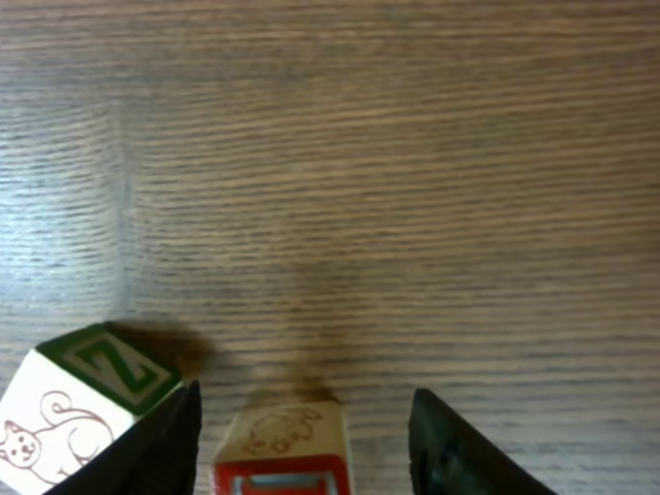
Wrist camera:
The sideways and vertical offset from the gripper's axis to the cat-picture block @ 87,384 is 1.9in to the left and 0.1in up.
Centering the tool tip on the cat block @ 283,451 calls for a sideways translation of 0.2in to the left.
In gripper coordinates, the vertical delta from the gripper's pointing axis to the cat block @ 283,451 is 0.4in down.
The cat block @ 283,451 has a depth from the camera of 3.8in.
